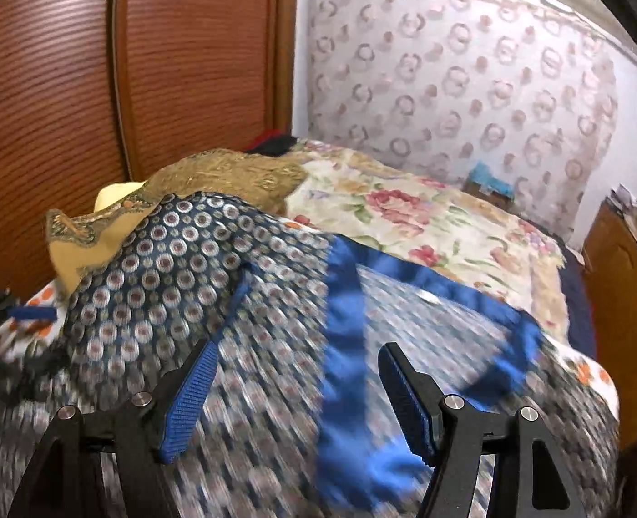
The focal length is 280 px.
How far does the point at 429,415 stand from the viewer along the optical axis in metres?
0.07

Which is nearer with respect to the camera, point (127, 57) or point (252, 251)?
point (252, 251)

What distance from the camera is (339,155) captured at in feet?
4.17

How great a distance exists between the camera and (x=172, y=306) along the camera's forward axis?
20.5cm

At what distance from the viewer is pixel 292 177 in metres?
0.34

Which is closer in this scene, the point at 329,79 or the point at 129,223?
the point at 129,223

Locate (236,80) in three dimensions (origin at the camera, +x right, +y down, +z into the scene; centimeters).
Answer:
(-30.9, -71.6, 91.7)

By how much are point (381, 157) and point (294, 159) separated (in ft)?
3.45

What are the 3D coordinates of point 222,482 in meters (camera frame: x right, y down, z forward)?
(-0.054, 0.131, 0.118)

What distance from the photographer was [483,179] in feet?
5.13

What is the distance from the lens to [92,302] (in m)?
0.17

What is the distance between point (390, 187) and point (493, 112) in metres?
1.10

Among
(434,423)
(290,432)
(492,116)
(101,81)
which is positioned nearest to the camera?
(434,423)

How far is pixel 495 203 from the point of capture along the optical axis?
1425 millimetres

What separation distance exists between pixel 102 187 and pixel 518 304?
4.242 ft

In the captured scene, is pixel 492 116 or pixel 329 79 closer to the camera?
pixel 492 116

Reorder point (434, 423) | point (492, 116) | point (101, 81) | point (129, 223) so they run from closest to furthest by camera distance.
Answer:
point (434, 423) → point (129, 223) → point (101, 81) → point (492, 116)

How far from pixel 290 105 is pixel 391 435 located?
7.677 feet

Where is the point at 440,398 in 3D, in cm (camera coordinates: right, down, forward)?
(3.9, 4.2, 7.3)

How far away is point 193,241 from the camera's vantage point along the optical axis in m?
0.24

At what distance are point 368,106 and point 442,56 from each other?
681mm

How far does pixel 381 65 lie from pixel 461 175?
3.079 feet

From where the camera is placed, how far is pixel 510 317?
22.5 cm
